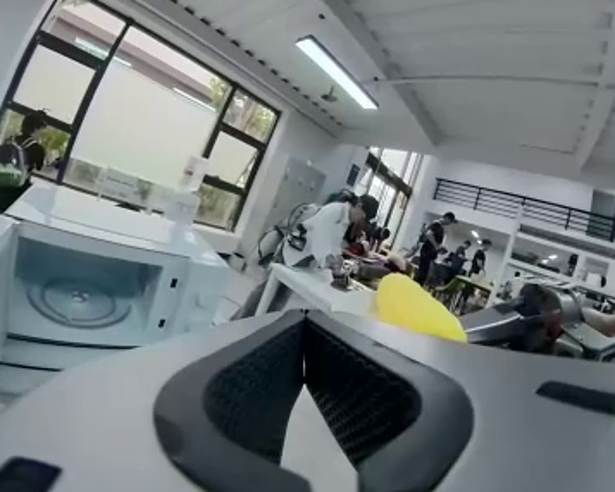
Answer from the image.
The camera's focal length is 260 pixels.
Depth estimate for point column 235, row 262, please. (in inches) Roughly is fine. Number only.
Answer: 150
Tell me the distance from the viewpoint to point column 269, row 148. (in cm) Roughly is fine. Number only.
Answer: 390
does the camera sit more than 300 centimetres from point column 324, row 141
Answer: yep
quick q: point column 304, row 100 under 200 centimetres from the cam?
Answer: nope
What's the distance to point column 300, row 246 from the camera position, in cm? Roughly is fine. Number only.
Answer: 200
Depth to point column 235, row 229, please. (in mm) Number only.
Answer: 4110
